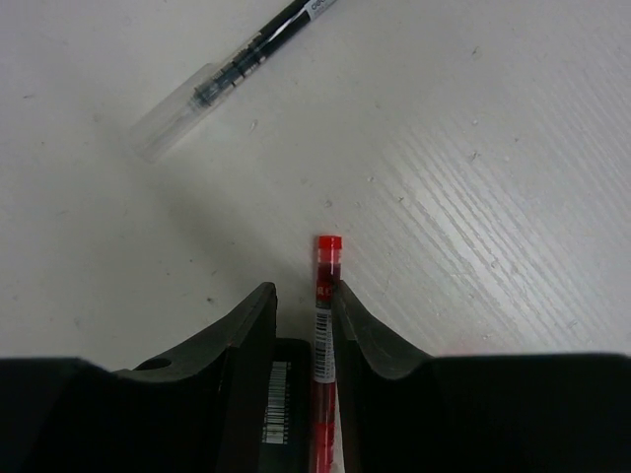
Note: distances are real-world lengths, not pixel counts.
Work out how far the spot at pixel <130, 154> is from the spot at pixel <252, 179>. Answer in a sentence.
That's roughly 5.1cm.

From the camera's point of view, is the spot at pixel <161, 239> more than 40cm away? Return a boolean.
False

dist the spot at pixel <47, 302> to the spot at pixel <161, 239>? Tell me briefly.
Around 5.6cm.

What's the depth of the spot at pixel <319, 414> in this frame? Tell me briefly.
Close to 15.5cm.

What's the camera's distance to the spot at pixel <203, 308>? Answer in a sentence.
I'd say 16.2cm.

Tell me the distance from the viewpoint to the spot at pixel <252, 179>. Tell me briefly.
Roughly 15.9cm from the viewpoint.

